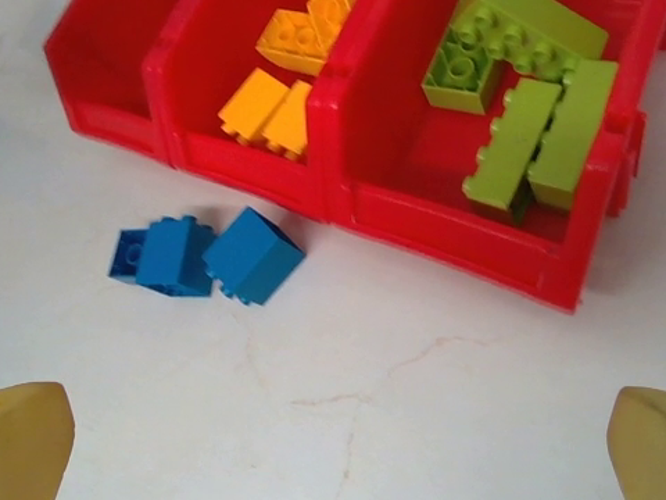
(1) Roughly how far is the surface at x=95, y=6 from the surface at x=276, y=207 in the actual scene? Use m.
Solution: 0.202 m
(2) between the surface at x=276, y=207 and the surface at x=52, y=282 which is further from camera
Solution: The surface at x=52, y=282
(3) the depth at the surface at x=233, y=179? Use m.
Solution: 0.304 m
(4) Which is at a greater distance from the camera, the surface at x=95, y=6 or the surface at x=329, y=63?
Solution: The surface at x=95, y=6
